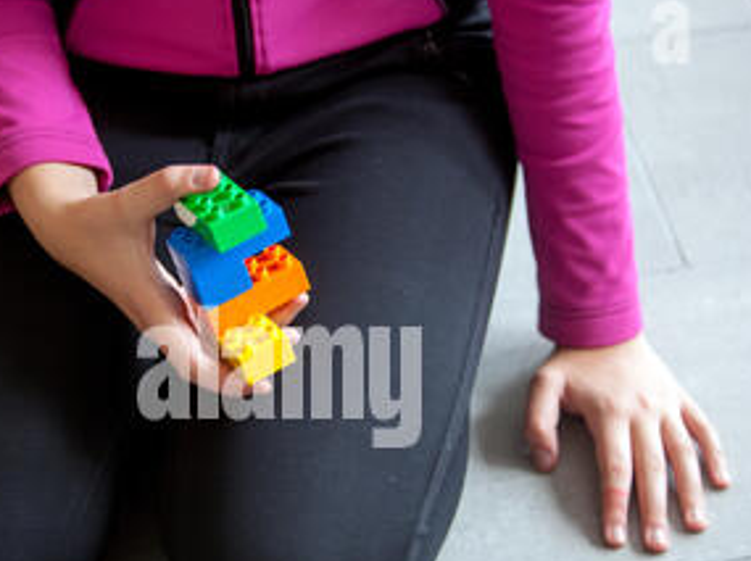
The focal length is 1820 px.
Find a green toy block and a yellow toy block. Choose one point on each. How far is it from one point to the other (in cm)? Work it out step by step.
Green toy block: pixel (222, 214), depth ≈ 76.6 cm
Yellow toy block: pixel (256, 348), depth ≈ 82.1 cm
Gap in the image plane ≈ 5.7 cm
Depth gap = 82.1 - 76.6 = 5.5 cm
Straight-line distance = sqrt(gap in the image plane^2 + depth gap^2) = sqrt(5.7^2 + 5.5^2) = 7.9 cm
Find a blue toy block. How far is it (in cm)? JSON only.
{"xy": [227, 264], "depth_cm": 78.5}
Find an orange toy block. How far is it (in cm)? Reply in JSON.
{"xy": [264, 288], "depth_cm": 81.4}
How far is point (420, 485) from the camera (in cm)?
87.6
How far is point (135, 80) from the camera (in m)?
0.930
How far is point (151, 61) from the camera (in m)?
0.914
